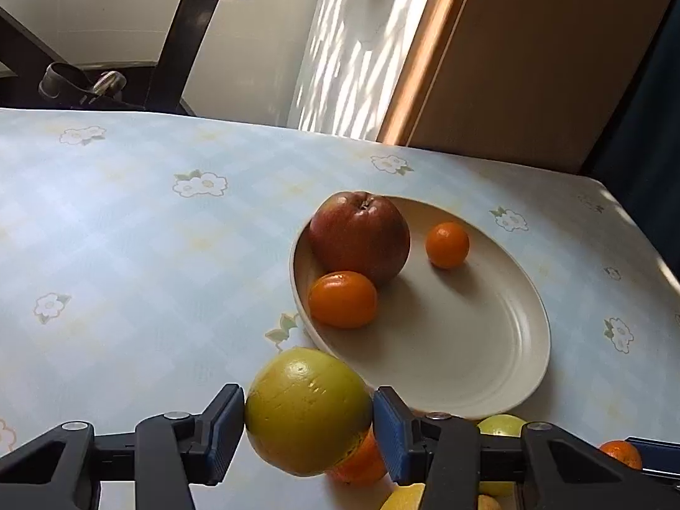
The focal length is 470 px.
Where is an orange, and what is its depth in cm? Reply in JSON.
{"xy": [340, 298], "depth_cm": 27.9}
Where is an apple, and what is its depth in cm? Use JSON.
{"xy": [357, 231], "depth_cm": 29.1}
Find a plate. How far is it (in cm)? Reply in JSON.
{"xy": [461, 340], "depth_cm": 31.4}
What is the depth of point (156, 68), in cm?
70.4
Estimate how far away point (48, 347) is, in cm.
24.0
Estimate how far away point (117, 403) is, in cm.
23.1
